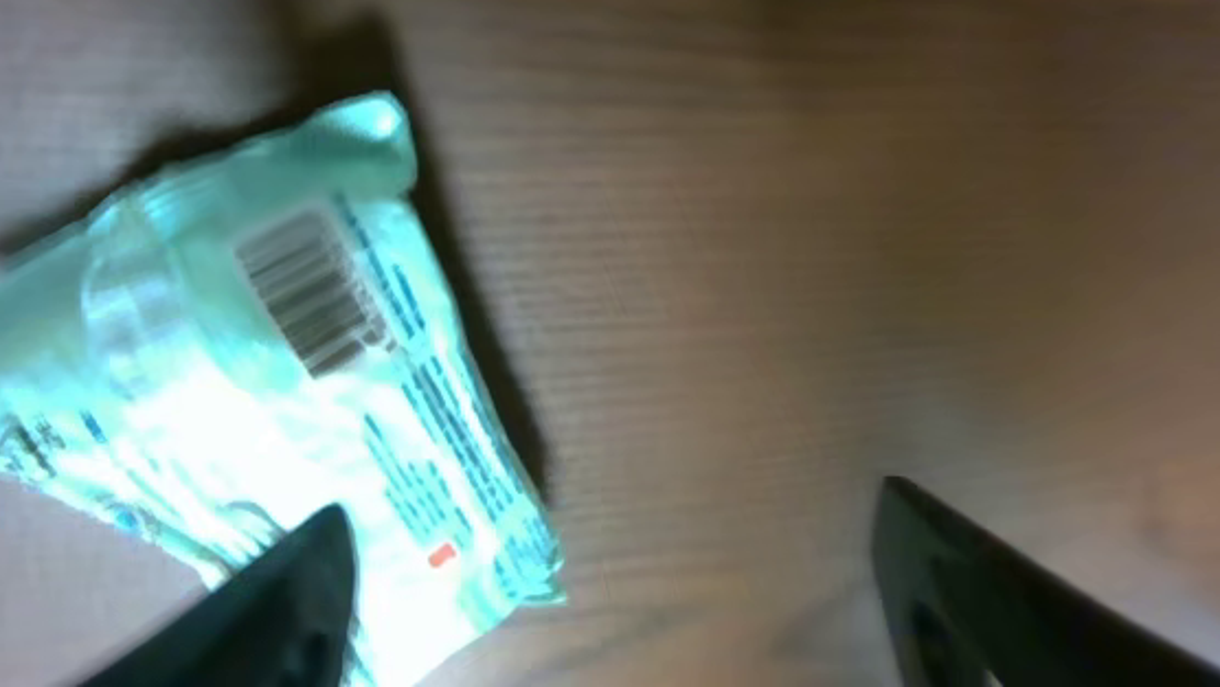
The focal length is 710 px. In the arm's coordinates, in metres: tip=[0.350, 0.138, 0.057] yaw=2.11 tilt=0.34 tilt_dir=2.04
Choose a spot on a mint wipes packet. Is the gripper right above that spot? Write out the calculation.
Mint wipes packet: at (202, 372)
Spot straight below the gripper: (490, 319)
Gap right in the image ≈ -0.048 m
Gap up in the image ≈ 0.019 m (measured parallel to the ground, though from here the point appears below the landing spot)
Image right, in the arm's axes = (cos(yaw), sin(yaw)) = (cos(2.11), sin(2.11)) = (-0.513, 0.858)
Image up, in the arm's axes = (-sin(yaw), cos(yaw)) = (-0.858, -0.513)
Move = gap right × image right + gap up × image up = -0.048 × (-0.513, 0.858) + 0.019 × (-0.858, -0.513) = (0.008, -0.051) m
Goal = tip + move = (0.350, 0.138) + (0.008, -0.051) = (0.358, 0.087) m
Distance to move = √(0.008² + (-0.051)²) = 0.052 m
Lined up (within 0.02 m)? 0.052 ≥ 0.02, so no
